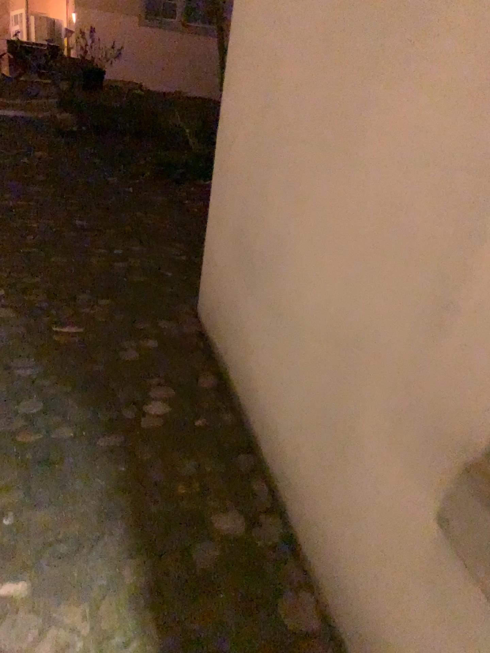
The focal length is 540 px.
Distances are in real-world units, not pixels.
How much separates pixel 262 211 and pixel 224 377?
75 cm

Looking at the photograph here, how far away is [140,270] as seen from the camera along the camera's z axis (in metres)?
3.01

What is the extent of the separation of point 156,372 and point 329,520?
1.04 meters

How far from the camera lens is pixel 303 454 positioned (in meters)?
1.44

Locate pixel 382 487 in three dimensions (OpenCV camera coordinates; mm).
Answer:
(274, 332, 1069)

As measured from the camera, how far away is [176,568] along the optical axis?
1.38m

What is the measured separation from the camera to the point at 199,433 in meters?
1.87

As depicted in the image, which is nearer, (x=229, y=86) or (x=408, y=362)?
(x=408, y=362)

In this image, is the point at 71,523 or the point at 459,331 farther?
the point at 71,523

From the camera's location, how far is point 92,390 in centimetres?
198

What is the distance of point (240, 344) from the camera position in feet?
6.35

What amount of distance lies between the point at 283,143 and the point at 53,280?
164 centimetres

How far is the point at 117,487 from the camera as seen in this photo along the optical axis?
5.23ft

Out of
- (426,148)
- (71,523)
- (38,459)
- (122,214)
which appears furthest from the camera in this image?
(122,214)

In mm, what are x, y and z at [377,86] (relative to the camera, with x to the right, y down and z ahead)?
(263, -459, 1066)

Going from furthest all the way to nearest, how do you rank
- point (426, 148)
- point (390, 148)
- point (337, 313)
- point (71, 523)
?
point (71, 523)
point (337, 313)
point (390, 148)
point (426, 148)

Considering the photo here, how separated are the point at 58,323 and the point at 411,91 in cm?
183

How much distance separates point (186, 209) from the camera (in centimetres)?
419

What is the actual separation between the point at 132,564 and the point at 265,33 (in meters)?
1.55

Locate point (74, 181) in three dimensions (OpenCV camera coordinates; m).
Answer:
(-1.37, -1.12, 4.36)

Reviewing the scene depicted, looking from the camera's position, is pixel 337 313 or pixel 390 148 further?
pixel 337 313

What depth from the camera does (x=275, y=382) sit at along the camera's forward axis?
162 cm

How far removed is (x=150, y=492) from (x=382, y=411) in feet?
2.73
